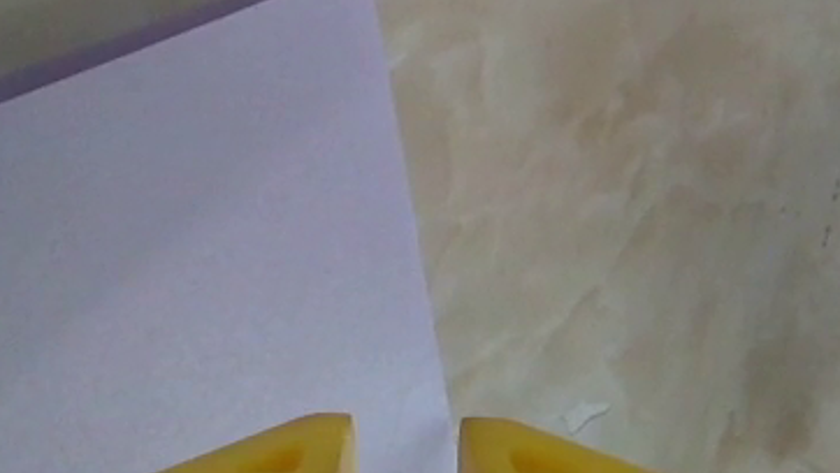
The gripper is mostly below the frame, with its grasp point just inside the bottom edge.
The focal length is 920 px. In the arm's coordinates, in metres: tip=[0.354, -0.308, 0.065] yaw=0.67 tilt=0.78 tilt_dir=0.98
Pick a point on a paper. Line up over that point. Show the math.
Paper: at (149, 260)
Going straight down, the gripper lands at: (176, 313)
Offset right in the picture ≈ -0.003 m
Offset up in the picture ≈ 0.009 m
Picture right, in the arm's axes = (cos(yaw), sin(yaw)) = (cos(0.67), sin(0.67)) = (0.784, 0.621)
Picture up, in the arm's axes = (-sin(yaw), cos(yaw)) = (-0.621, 0.784)
Move = offset right * picture right + offset up * picture up = -0.003 * (0.784, 0.621) + 0.009 * (-0.621, 0.784) = (-0.008, 0.005) m
Goal = tip + move = (0.354, -0.308) + (-0.008, 0.005) = (0.346, -0.303) m
Length of the move = sqrt((-0.008)^2 + 0.005^2) = 0.009 m
Lined up to begin with (within 0.02 m)? 0.009 < 0.02, so yes
